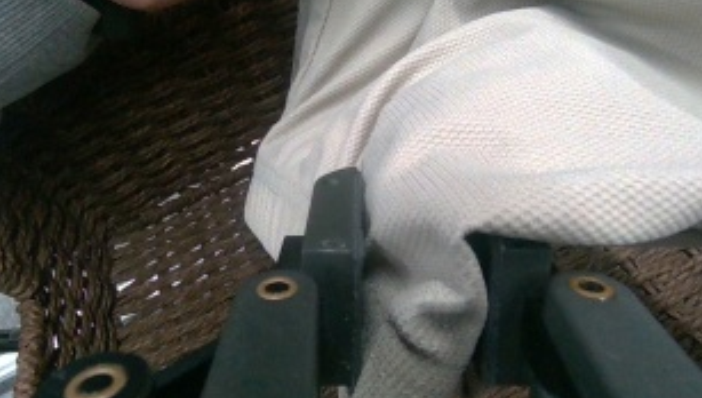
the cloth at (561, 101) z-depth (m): 0.088
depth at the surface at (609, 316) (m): 0.064
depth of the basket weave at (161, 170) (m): 0.277
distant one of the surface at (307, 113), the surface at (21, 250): surface at (21, 250)
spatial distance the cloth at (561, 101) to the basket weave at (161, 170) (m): 0.237
